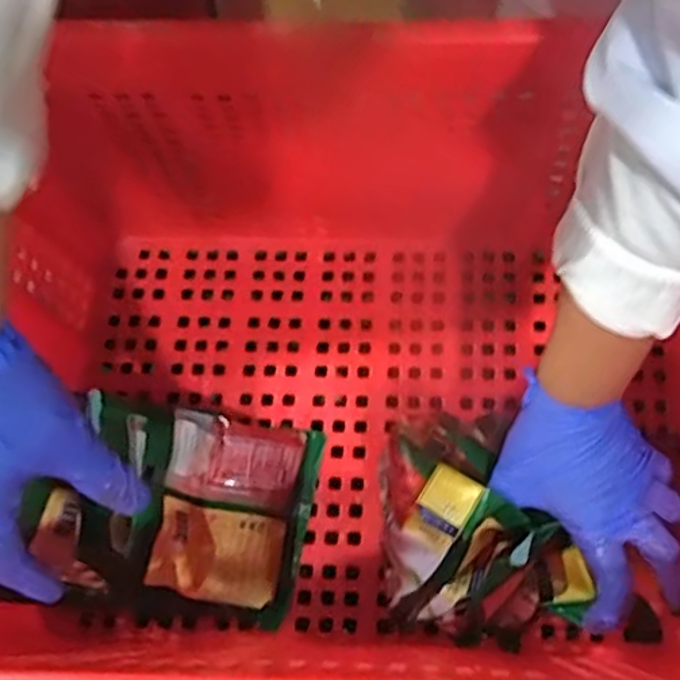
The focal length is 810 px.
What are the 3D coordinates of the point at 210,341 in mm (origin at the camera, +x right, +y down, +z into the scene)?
(-102, 0, 670)

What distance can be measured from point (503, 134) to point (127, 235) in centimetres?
33.4

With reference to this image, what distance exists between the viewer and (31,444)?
1.203 feet

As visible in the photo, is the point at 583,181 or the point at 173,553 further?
the point at 173,553

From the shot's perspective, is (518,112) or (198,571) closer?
(518,112)

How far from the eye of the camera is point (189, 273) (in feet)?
2.251

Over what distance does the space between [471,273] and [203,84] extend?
10.59 inches

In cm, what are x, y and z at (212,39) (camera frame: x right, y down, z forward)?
(-7.1, -17.4, 47.2)

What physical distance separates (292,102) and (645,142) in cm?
24.3

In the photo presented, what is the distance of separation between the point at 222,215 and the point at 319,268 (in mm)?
89

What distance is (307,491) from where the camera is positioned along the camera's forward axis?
621mm

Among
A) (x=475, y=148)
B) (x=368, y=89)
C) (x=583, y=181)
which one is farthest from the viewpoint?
(x=475, y=148)

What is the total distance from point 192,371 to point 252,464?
0.107 meters

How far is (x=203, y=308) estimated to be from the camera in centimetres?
67.9

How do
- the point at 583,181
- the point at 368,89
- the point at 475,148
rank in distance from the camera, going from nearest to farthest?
the point at 583,181 < the point at 368,89 < the point at 475,148

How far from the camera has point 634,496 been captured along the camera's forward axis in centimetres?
46.9

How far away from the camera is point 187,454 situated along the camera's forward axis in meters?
0.586

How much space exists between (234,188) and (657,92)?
0.355 metres

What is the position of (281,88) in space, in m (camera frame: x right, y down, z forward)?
(-0.033, -0.154, 0.493)

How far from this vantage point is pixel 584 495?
463 millimetres

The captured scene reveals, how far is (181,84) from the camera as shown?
1.644 feet

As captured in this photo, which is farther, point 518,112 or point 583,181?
point 518,112

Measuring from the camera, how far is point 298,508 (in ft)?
2.024
